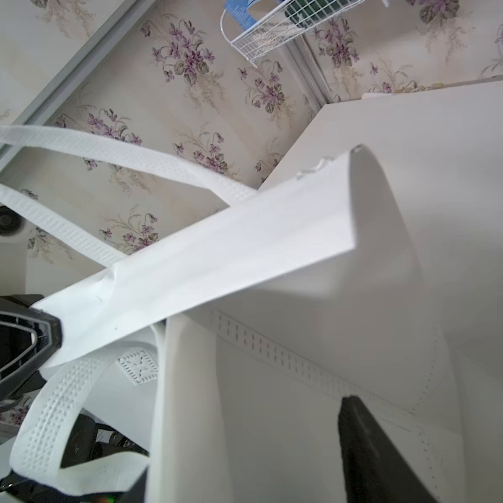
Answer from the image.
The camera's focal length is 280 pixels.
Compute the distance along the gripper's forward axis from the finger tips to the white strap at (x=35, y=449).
3.1 centimeters

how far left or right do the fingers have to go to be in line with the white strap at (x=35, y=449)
Left by 13.4 centimeters

